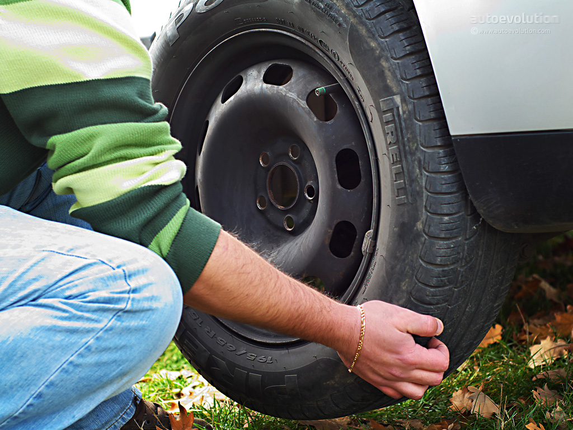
Measured point to point, the gold chain bracelet located at column 361, row 336 and the steel wheel rim located at column 300, row 165 are 29 centimetres apart.
The gold chain bracelet located at column 361, row 336 lies at roughly 86 centimetres from the camera.
Judging from the image, the steel wheel rim located at column 300, row 165 is about 40 centimetres long.
The camera is separated from the steel wheel rim located at column 300, row 165 by 107 centimetres.
